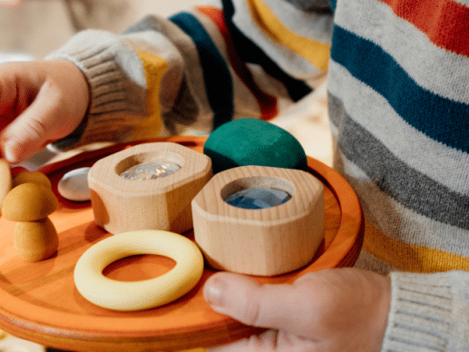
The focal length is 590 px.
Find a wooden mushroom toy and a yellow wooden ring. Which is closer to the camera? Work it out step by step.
Wooden mushroom toy: at (32, 220), depth ~ 29.8 cm
Yellow wooden ring: at (142, 288), depth ~ 26.8 cm
Comparison: 26.8 < 29.8
Closer to the camera: yellow wooden ring
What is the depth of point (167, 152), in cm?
34.4
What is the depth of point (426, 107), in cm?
32.3
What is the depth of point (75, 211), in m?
0.35
